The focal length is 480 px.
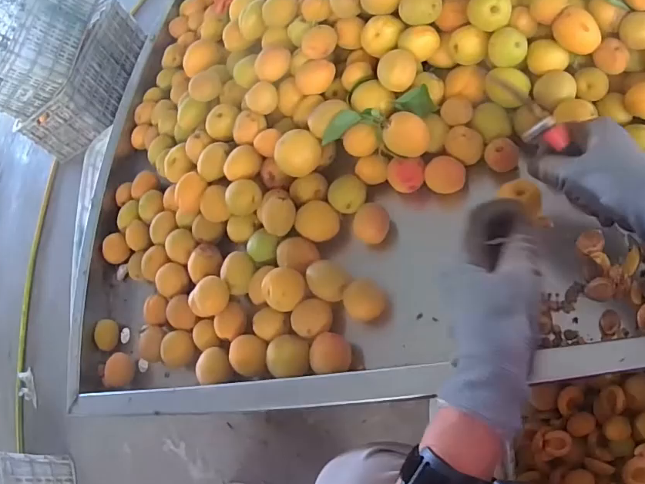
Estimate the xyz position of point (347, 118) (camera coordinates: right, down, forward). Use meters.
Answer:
(0.020, -0.125, 0.475)

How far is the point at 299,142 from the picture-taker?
1.609 ft

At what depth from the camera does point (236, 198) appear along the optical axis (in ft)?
1.662

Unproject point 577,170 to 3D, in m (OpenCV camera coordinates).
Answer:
(0.182, -0.058, 0.309)

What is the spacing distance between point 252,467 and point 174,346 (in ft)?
1.755

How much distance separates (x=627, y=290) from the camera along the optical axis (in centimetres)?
35.2

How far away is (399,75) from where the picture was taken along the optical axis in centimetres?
45.1

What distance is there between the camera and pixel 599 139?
30.7 centimetres

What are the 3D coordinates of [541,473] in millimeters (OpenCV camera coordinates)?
(252, 281, 477)

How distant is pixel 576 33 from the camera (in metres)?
0.376

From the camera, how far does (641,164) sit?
273 mm

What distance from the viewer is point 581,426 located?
0.471 metres

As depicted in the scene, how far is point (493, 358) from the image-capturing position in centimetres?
26.0
